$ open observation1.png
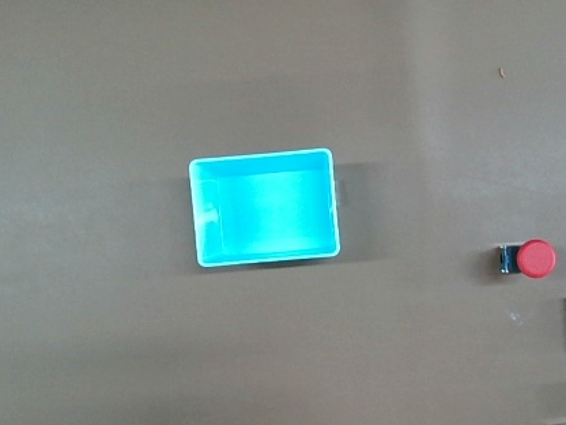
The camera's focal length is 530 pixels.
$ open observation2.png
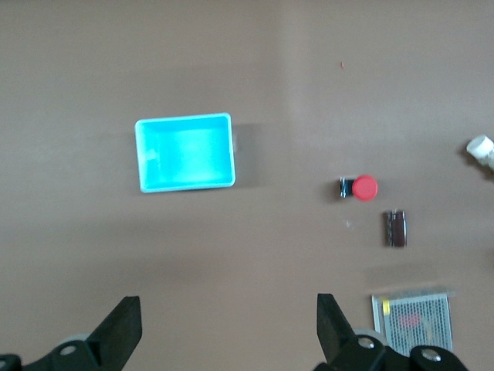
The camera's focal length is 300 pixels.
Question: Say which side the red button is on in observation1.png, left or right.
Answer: Right

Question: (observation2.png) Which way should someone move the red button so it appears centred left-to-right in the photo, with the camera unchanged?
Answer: Left

